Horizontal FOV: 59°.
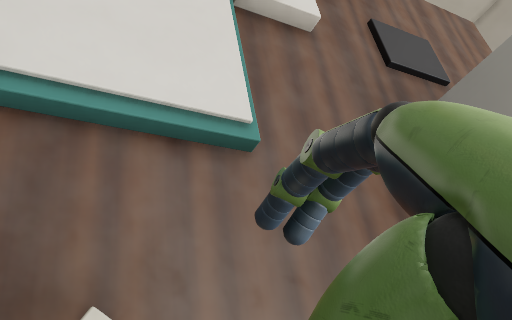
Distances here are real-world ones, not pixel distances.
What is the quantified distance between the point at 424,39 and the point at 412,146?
743mm

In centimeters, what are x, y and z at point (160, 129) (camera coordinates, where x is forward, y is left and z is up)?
(38.1, 8.0, 2.6)

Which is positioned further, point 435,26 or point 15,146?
point 435,26

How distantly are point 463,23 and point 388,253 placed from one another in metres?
1.016

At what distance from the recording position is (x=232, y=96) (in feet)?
1.378

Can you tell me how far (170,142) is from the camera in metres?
0.390

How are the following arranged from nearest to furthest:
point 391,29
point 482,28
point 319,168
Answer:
point 319,168 < point 391,29 < point 482,28

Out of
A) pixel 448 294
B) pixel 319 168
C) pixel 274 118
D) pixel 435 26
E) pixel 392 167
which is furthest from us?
pixel 435 26

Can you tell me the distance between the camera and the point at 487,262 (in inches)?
2.64

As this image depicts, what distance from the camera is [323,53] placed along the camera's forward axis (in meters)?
0.603

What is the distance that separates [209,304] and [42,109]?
0.626 ft

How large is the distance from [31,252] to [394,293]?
26.8 cm

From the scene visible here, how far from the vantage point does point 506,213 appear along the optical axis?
0.221 ft

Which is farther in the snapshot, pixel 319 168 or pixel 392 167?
pixel 319 168

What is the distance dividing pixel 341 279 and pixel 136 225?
0.867ft

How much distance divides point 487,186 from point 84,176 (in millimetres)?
306

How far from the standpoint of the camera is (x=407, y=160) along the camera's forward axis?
0.323 ft

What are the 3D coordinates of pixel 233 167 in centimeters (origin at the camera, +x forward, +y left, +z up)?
(40.8, 2.0, -0.7)

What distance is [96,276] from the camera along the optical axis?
0.969 ft

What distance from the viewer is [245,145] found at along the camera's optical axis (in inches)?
16.45

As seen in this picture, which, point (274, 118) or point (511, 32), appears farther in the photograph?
point (511, 32)

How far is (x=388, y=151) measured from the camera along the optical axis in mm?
108

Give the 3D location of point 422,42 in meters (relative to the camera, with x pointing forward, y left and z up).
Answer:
(0.757, -0.278, 0.196)
